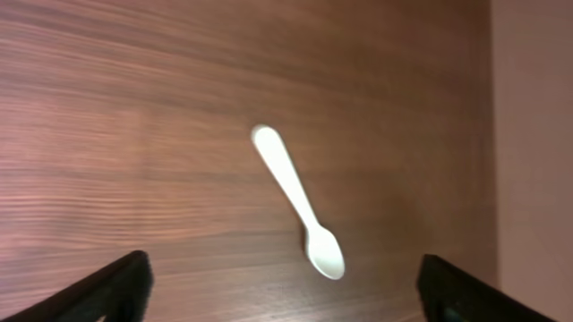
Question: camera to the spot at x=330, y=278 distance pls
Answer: 11.4 inches.

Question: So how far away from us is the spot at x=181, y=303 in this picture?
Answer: 8.8 inches.

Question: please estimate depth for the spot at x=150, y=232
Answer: 8.5 inches.

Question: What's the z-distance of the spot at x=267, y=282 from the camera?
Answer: 10.1 inches.

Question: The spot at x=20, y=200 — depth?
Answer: 7.1 inches.

